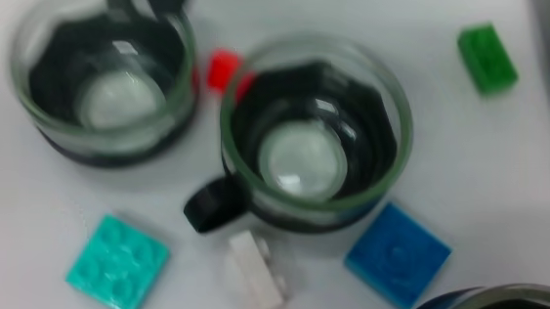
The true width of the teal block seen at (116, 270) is 3.1 cm.
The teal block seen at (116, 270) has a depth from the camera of 24.1 cm.
